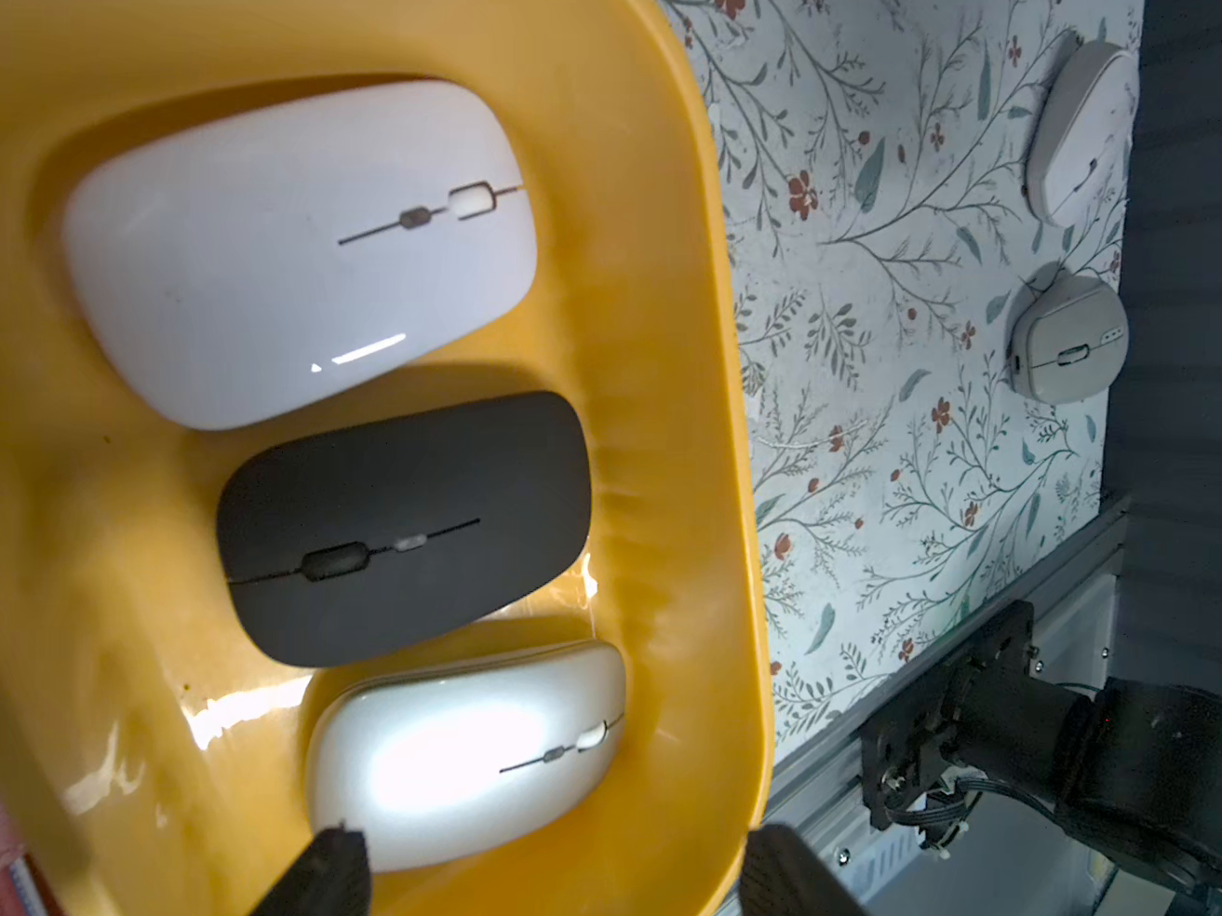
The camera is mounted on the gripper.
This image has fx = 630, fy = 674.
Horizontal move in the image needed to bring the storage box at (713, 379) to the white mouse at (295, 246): left.
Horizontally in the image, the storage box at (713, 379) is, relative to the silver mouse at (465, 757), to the right.
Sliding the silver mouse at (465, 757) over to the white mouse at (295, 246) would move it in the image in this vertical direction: up.
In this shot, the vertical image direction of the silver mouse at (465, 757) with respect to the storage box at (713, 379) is down.
